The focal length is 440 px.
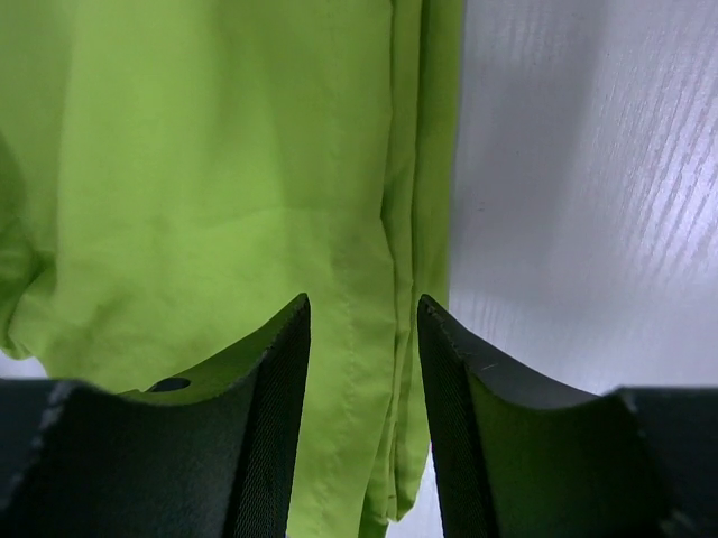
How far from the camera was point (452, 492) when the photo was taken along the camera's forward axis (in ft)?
0.301

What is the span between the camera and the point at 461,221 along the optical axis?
15.1 centimetres

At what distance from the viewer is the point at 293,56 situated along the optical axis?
14.1cm

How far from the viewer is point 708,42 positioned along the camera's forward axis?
10.5 cm

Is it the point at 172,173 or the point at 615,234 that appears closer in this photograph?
the point at 615,234

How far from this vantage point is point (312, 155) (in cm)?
15.2

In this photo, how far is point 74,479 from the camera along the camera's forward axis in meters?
0.036

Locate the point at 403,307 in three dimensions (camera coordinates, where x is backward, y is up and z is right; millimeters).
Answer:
(-166, -18, 17)

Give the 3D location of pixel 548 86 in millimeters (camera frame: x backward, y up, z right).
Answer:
(-123, 50, 54)

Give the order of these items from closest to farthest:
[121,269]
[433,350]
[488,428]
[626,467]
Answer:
[626,467] → [488,428] → [433,350] → [121,269]

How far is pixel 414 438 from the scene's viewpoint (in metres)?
0.185

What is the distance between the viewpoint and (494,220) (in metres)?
0.146

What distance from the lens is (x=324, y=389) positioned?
0.605 feet

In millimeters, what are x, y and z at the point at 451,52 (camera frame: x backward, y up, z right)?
(-129, 63, 28)

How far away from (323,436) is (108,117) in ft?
0.557

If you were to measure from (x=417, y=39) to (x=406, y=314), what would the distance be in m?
0.094

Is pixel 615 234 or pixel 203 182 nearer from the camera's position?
pixel 615 234

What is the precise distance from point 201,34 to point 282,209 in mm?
67

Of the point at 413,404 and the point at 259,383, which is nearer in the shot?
the point at 259,383

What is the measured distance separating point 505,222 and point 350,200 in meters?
0.054

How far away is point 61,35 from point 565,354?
24.0 cm

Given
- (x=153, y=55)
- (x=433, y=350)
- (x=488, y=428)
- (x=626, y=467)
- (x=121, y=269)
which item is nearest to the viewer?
(x=626, y=467)

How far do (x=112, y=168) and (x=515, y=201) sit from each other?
17.5 cm
